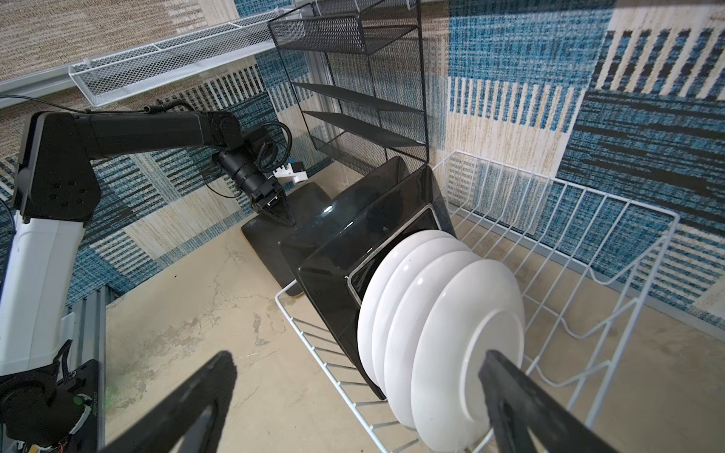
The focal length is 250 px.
The nearer to the camera, of the spot at (310,159) and the spot at (201,406), is the spot at (201,406).
A straight line from the spot at (160,354) to the spot at (546,295) would be sixty-seven centimetres long.
Measured point to point, the spot at (201,406) and the spot at (473,437) are thirty centimetres apart.
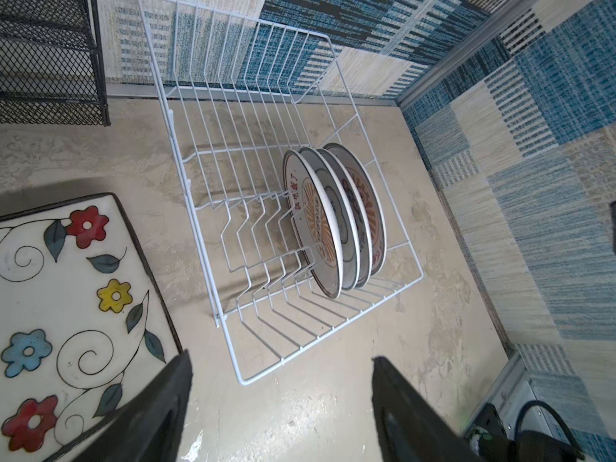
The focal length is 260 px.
The nearer to the camera, of the spot at (38,241) and the spot at (573,137), is the spot at (38,241).
A straight line from the spot at (558,347) to the spot at (382,137) would be sixty-four centimetres long.
Measured point to point, the spot at (509,415) and the spot at (38,241) are ninety-four centimetres apart.
